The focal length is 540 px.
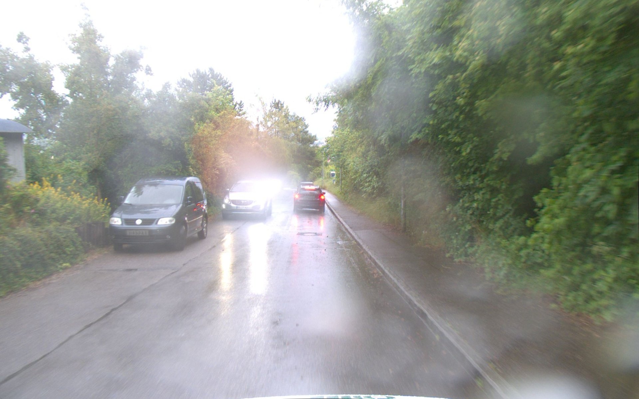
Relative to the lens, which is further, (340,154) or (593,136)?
(340,154)

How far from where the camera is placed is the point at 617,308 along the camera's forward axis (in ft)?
17.5

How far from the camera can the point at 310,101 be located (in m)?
11.0

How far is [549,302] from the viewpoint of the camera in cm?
642

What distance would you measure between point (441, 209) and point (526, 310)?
19.3 ft

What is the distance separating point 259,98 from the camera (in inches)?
2298

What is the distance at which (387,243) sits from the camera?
1398cm

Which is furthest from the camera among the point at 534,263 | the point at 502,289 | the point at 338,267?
the point at 338,267

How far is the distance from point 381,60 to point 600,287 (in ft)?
18.1

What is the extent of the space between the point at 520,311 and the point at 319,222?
58.7 ft

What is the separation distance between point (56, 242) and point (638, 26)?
1019 centimetres

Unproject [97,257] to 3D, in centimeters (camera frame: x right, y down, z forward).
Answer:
(-496, 127, 1172)

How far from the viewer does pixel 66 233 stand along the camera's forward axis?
11.2 m

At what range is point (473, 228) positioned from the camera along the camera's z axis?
1014 cm

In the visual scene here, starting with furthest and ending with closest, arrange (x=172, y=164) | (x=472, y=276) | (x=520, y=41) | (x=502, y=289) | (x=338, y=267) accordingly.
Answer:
(x=172, y=164)
(x=338, y=267)
(x=472, y=276)
(x=502, y=289)
(x=520, y=41)

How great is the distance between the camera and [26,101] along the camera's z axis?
1806 centimetres

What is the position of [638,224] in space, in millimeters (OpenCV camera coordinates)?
(3073, 261, 5257)

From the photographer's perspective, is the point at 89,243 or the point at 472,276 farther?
the point at 89,243

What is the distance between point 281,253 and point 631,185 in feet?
27.7

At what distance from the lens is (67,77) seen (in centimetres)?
1882

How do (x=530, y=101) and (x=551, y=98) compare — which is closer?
(x=551, y=98)

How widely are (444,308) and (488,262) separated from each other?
240cm

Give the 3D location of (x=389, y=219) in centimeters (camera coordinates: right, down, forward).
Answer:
(244, 85, 2011)
